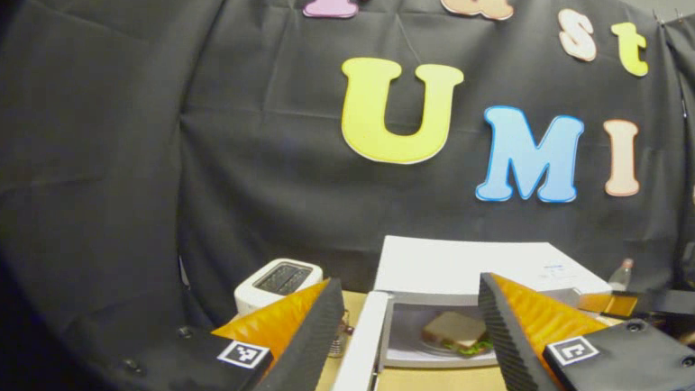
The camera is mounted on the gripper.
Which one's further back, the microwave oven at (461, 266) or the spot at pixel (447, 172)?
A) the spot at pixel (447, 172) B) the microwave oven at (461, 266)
A)
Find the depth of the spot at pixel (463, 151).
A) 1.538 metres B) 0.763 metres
B)
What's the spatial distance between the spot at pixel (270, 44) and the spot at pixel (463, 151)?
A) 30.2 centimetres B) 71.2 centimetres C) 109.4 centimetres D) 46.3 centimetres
B)
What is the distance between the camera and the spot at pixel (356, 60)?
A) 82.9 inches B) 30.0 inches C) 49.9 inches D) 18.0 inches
B)
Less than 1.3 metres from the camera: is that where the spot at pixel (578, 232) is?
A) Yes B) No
A)
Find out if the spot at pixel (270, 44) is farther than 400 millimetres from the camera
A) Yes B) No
A)
